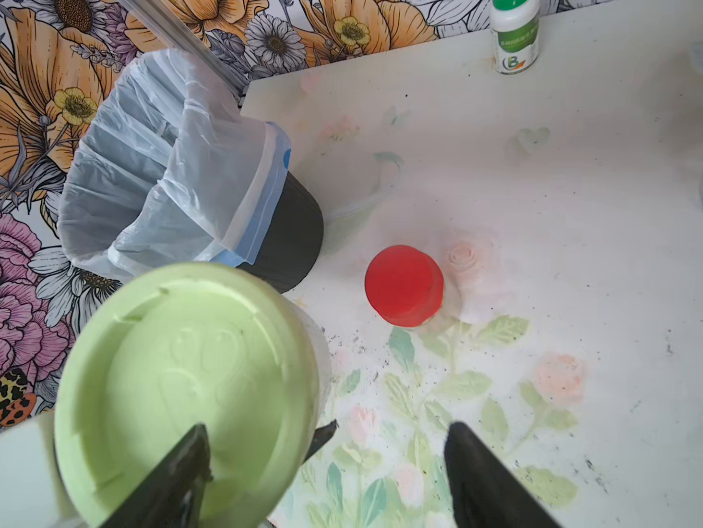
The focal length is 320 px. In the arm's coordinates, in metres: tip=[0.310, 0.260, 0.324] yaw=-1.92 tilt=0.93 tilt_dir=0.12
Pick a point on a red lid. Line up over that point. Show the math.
Red lid: pixel (404, 280)
Going straight down, the gripper lands at: (329, 437)
Offset right in the picture ~ -0.034 m (measured parallel to the ground, though from here the point appears right of the landing spot)
Offset up in the picture ~ 0.092 m
Picture right, in the arm's axes = (cos(yaw), sin(yaw)) = (cos(-1.92), sin(-1.92)) = (-0.342, -0.940)
Picture up, in the arm's axes = (-sin(yaw), cos(yaw)) = (0.940, -0.342)
Move = offset right * picture right + offset up * picture up = -0.034 * (-0.342, -0.940) + 0.092 * (0.940, -0.342) = (0.098, 0.000) m
New position = tip + move = (0.310, 0.260) + (0.098, 0.000) = (0.408, 0.260) m
Length of the move = sqrt(0.098**2 + 0.000**2) = 0.098 m
Lined up already (within 0.02 m)? 0.098 >= 0.02, so no
